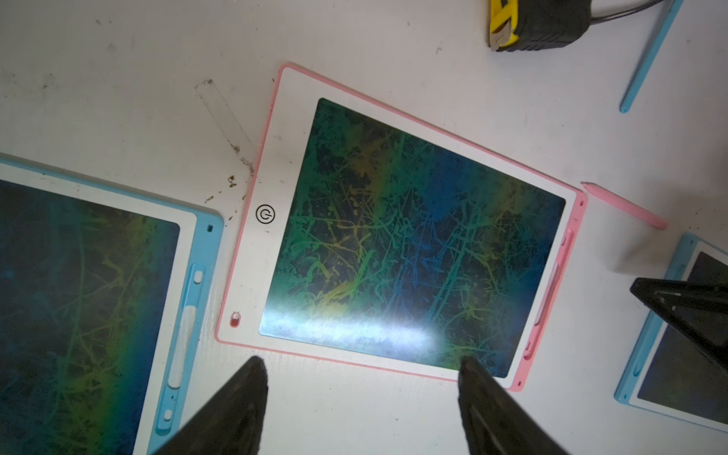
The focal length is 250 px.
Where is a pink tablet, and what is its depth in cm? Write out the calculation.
Pixel: (405, 242)
Opposite edges: (373, 367), (435, 127)
Apparent size = √((435 - 373)² + (367 - 127)²) = 248 px
Real size ≈ 19.3 cm
Depth = focal length × real size / apparent size = 250 × 19.3 / 248 = 19.5 cm
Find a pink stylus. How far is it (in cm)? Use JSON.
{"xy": [595, 190], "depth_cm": 24.4}
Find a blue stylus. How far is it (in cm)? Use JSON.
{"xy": [648, 57], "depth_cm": 23.6}
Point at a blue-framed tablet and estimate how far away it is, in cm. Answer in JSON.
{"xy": [110, 254], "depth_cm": 16.4}
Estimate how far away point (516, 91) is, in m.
0.214
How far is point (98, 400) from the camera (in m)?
0.174
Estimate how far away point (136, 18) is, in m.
0.154
